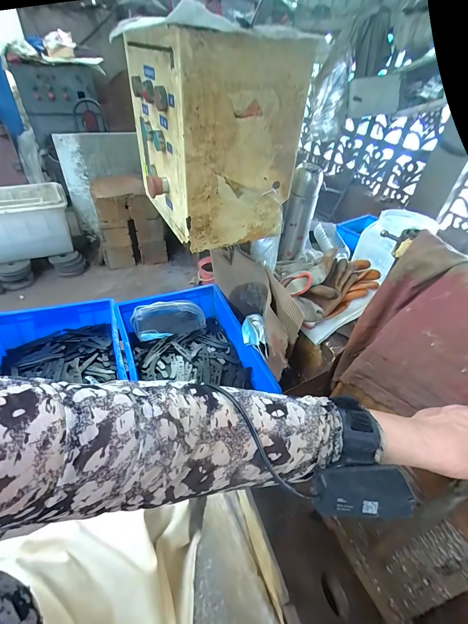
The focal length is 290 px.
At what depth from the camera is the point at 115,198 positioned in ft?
6.281

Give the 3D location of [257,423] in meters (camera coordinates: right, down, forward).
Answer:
(0.018, 0.087, 0.227)

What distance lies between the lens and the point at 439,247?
437 millimetres

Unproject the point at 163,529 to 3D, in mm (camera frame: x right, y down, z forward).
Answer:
(-126, 386, 520)

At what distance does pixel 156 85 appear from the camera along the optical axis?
44.5 cm

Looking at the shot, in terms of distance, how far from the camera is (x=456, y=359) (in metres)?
0.378

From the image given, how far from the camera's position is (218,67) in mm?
377

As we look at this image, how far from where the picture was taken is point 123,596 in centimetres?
40.1

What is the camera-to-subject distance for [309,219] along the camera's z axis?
647 millimetres

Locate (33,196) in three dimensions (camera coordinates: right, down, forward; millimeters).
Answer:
(-1288, -744, 1878)

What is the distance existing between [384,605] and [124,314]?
0.784 meters

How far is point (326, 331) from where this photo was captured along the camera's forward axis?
1.885 feet

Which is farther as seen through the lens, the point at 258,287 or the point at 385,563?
the point at 258,287

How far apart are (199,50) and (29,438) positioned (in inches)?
17.58

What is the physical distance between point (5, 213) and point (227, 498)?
2.055 metres

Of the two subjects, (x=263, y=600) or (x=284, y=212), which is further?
(x=284, y=212)

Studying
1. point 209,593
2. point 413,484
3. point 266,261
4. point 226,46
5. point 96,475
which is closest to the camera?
point 96,475

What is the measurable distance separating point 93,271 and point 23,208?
1.816 feet

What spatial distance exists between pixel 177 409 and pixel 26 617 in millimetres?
150

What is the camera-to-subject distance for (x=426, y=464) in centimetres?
26.7

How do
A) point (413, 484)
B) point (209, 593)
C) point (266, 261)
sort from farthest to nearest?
point (266, 261) > point (209, 593) > point (413, 484)

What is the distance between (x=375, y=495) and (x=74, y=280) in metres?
2.331

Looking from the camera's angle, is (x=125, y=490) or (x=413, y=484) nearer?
(x=125, y=490)
